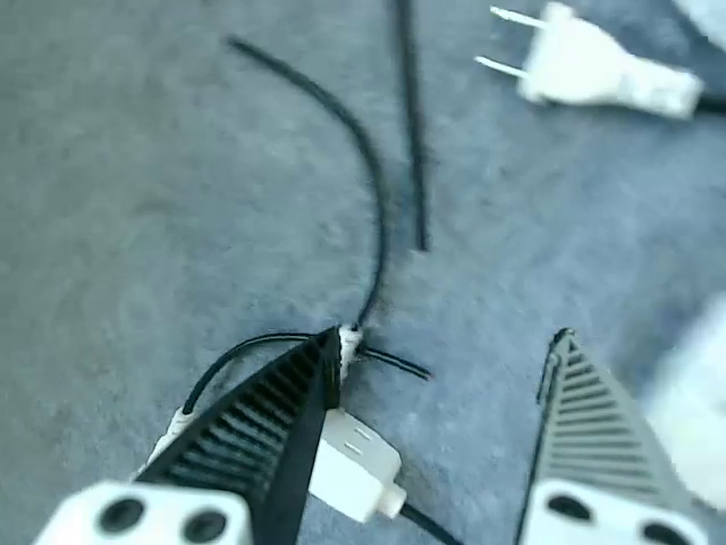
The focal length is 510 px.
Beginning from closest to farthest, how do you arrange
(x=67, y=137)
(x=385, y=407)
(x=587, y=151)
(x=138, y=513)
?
(x=138, y=513) < (x=587, y=151) < (x=385, y=407) < (x=67, y=137)

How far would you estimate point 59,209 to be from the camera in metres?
0.248

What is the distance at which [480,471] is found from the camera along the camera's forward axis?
7.44 inches

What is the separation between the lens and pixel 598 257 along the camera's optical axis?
153mm

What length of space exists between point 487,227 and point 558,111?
3.9cm

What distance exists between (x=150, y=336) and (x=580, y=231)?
19.5 centimetres

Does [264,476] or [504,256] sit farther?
[504,256]

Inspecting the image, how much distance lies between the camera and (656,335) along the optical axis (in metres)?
0.152

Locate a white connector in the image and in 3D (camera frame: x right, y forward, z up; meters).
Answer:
(356, 472), at (-0.002, 0.183, -0.071)

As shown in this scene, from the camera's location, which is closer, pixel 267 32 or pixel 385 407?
pixel 267 32

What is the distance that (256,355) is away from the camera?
0.221 metres

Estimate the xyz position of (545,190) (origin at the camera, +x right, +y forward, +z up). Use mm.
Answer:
(55, 154, 25)

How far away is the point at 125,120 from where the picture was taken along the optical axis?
21.6cm

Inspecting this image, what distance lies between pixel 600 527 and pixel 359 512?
0.423 feet

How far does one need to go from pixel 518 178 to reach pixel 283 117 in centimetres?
8.6

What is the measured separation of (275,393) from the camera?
105mm

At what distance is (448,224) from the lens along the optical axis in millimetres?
170

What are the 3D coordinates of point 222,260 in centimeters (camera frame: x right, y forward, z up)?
(-5.8, 21.4, 0.6)
